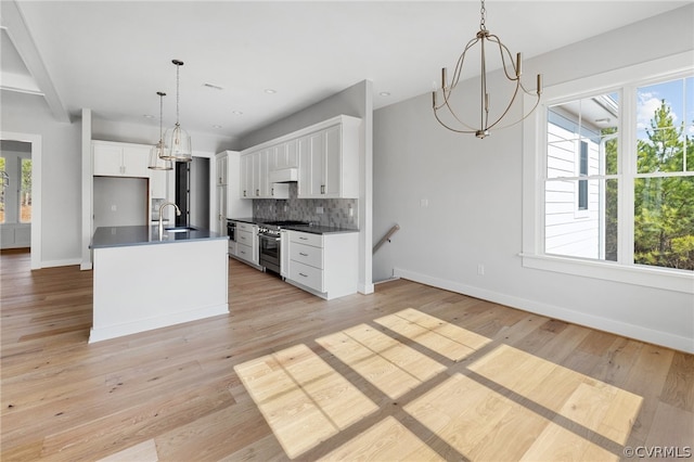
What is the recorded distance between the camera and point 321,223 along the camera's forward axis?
5.37m

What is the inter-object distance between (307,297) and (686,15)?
14.5ft

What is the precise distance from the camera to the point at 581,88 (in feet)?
10.5

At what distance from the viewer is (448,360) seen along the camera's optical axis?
2.51 metres

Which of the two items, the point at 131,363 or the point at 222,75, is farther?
the point at 222,75

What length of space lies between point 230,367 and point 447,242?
3132 millimetres

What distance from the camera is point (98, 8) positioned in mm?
2736

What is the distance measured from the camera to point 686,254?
9.08 feet

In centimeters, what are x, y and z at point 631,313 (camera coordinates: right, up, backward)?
(256, -75, -294)

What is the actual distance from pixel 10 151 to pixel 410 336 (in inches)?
410

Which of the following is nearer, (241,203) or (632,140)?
(632,140)

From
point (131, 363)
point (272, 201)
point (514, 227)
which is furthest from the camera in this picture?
point (272, 201)

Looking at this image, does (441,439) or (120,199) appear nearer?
(441,439)

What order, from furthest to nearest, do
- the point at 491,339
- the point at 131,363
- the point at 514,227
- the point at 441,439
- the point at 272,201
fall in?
the point at 272,201, the point at 514,227, the point at 491,339, the point at 131,363, the point at 441,439

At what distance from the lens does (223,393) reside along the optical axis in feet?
6.79

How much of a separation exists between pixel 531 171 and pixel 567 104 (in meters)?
0.75

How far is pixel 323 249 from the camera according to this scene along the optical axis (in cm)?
402

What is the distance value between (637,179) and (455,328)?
212cm

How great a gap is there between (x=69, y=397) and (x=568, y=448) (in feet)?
9.29

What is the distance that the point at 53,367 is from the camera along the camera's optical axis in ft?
7.84

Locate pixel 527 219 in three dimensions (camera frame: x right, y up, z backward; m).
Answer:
(1.99, 0.13, -3.60)

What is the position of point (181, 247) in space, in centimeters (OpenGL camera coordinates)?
(-165, -17, -327)

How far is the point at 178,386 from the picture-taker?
215cm
